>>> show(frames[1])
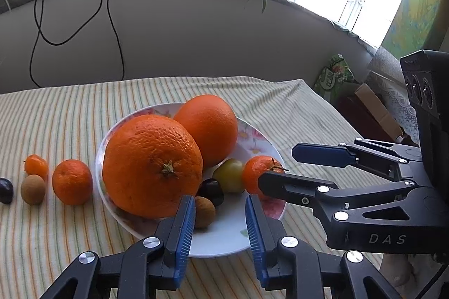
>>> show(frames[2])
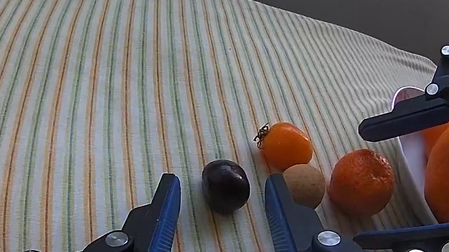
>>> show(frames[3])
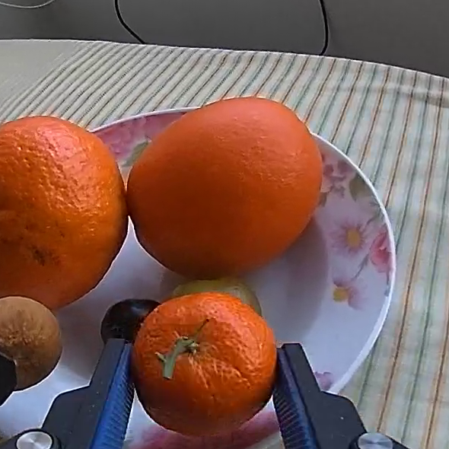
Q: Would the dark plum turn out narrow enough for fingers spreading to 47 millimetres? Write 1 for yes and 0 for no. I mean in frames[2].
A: 1
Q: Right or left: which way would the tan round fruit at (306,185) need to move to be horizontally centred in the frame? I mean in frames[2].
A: left
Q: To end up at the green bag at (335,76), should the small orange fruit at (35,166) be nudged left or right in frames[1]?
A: right
